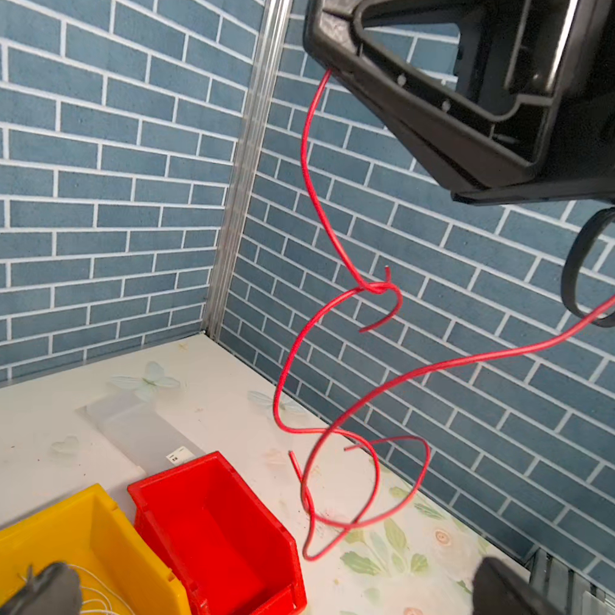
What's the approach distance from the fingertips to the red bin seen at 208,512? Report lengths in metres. 0.294
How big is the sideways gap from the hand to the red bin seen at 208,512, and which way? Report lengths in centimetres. left by 7.9
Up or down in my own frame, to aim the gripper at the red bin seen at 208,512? down
